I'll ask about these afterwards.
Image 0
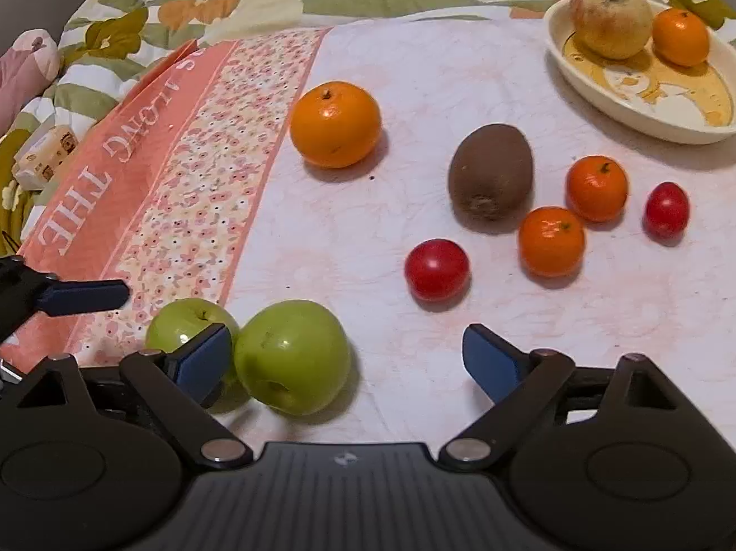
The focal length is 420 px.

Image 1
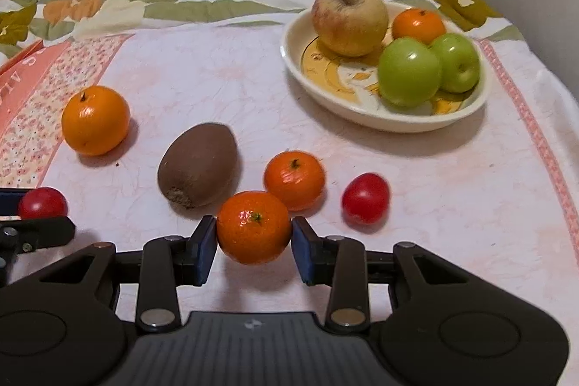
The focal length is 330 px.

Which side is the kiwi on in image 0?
Right
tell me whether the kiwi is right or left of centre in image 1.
Left
